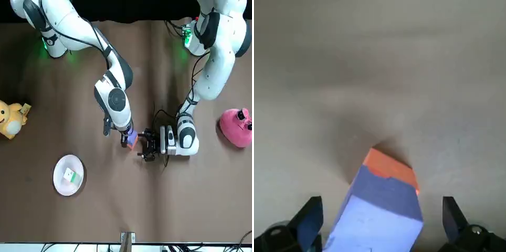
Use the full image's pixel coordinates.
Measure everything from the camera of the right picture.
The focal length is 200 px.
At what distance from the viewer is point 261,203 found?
10.78 inches

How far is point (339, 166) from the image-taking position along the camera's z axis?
0.26 m

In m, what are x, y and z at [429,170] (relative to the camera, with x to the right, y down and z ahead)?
(0.065, 0.058, 0.261)

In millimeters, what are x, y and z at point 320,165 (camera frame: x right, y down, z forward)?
(-75, 50, 263)

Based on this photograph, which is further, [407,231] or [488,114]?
[488,114]

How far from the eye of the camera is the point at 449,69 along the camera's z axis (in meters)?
0.24

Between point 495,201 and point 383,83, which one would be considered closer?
point 383,83

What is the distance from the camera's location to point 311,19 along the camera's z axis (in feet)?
0.76

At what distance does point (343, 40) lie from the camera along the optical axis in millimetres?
235

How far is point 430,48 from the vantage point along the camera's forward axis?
23.4cm

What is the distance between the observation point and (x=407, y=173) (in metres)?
0.23

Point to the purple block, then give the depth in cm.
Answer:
(379, 210), 13.7 cm

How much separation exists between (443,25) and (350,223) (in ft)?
0.73

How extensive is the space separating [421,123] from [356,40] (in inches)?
4.92

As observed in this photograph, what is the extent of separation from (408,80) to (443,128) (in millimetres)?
75

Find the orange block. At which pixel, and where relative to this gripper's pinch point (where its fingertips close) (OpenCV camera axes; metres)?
(389, 165), offset (0.008, -0.011, 0.075)

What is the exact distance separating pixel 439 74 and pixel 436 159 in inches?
4.21

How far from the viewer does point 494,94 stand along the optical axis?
242mm
